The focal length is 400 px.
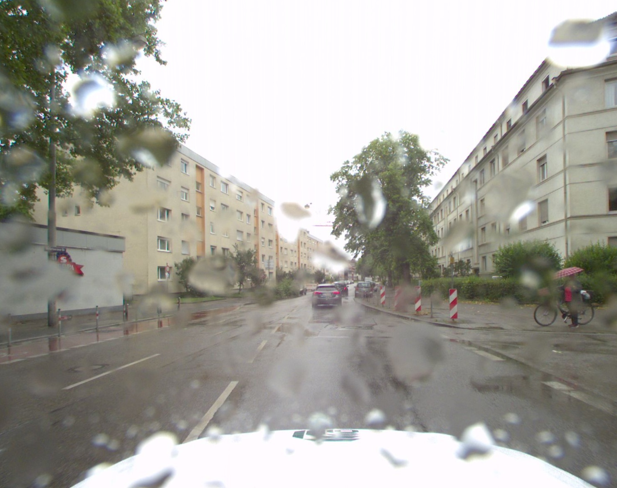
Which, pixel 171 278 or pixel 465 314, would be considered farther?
pixel 171 278

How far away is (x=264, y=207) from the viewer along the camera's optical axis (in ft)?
223

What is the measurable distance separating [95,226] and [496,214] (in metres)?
37.0

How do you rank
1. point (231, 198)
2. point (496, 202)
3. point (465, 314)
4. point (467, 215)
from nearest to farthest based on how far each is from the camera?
point (465, 314)
point (496, 202)
point (467, 215)
point (231, 198)

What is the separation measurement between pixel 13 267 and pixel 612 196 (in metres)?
33.8

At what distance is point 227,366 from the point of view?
7066 mm

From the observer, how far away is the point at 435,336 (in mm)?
16058

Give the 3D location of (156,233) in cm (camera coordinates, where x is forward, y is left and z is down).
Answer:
(3748, 1382, -87)

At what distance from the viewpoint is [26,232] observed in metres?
18.6

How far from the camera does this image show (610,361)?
649 centimetres

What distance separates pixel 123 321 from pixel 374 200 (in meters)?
27.3

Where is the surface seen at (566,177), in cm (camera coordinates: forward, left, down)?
(2424, -1557, -393)

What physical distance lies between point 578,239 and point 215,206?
3835 centimetres

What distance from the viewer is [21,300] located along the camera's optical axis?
18.3 m

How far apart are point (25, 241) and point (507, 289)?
2316 centimetres

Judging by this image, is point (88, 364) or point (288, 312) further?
point (288, 312)

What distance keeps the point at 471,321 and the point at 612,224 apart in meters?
15.5

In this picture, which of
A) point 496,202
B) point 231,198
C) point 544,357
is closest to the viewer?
point 544,357

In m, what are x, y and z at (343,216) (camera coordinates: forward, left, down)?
(40.46, -3.52, -2.68)

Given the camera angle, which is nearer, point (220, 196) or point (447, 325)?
point (447, 325)

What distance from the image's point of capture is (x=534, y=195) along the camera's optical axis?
96.0 feet

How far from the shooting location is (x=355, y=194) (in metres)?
42.0

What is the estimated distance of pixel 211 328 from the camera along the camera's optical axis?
14.0m
